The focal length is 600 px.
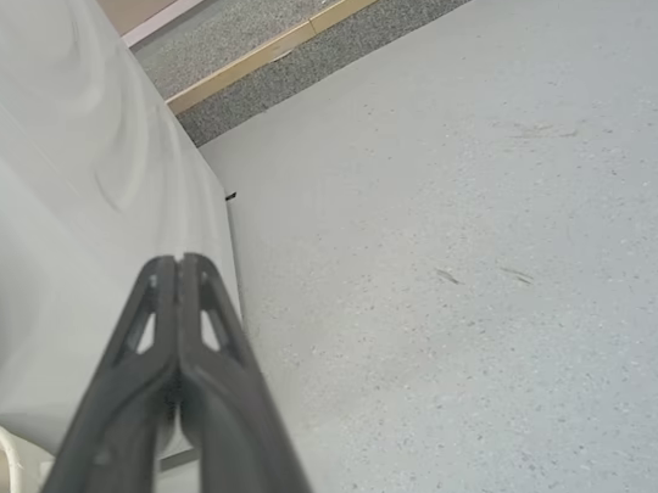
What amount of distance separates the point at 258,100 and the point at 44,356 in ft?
2.342

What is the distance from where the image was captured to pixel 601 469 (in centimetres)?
53.2

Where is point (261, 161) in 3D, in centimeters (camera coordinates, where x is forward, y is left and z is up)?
(101.6, 11.5, 14.5)

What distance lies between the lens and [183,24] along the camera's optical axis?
47.39 inches

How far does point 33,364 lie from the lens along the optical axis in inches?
19.99

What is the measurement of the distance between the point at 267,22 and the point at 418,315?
0.663m

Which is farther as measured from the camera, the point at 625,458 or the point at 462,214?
the point at 462,214

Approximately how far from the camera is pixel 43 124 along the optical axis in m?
0.450

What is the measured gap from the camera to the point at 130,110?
26.12 inches

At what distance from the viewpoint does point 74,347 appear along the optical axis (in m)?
0.503

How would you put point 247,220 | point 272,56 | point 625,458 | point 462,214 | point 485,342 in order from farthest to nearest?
point 272,56, point 247,220, point 462,214, point 485,342, point 625,458

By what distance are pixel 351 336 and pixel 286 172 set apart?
1.146ft

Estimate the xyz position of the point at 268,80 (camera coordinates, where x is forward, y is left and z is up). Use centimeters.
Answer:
(108.6, 10.9, 30.5)

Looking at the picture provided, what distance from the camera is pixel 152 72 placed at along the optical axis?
43.99 inches

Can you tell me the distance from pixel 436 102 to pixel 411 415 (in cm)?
50.1

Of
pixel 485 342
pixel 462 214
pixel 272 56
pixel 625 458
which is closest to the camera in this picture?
pixel 625 458

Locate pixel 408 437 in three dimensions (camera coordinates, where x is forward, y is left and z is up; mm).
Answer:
(604, -68, -175)

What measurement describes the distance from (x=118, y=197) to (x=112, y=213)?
0.033 meters

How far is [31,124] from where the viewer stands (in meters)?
0.431

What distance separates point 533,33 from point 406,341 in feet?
1.814

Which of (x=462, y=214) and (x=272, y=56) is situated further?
(x=272, y=56)

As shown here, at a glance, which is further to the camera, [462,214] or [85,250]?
[462,214]

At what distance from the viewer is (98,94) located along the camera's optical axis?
1.919 feet
